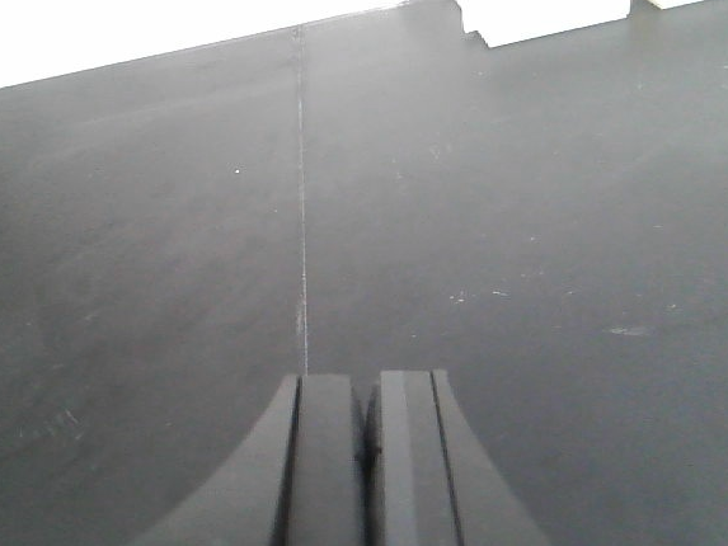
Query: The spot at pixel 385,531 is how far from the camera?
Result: 77 mm
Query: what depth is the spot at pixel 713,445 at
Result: 237 mm
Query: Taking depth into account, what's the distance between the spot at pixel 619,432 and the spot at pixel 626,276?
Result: 94 mm
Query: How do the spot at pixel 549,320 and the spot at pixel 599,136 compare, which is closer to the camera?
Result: The spot at pixel 549,320
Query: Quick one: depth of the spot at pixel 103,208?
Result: 474 mm
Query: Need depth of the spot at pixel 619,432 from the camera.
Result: 249 mm
